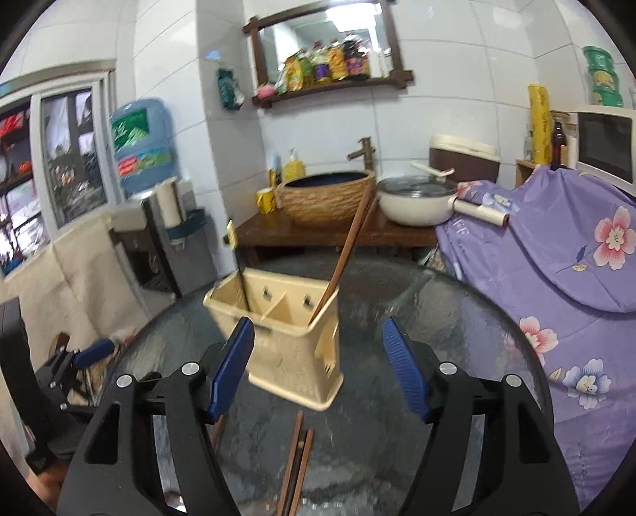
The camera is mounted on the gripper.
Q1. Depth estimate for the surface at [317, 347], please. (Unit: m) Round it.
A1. around 0.22 m

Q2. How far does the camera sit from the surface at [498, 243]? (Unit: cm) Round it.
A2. around 56 cm

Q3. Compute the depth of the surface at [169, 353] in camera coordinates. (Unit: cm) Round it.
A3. around 39 cm

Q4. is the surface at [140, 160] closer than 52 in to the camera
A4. yep

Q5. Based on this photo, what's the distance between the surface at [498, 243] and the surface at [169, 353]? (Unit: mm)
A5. around 850 mm

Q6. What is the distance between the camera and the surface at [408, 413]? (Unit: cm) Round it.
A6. around 24 cm

